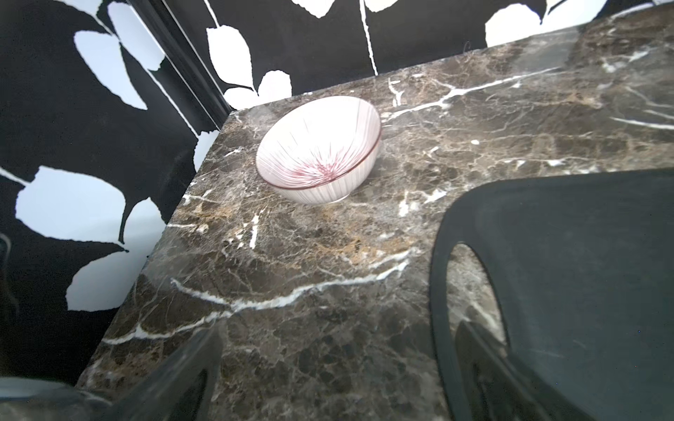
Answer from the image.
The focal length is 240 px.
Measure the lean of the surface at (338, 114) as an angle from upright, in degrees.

32

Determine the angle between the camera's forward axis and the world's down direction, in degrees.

40

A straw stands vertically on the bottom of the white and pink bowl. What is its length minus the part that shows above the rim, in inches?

1.8

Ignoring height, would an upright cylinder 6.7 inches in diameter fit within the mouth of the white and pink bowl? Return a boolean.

false

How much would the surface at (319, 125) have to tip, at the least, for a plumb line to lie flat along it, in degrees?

37

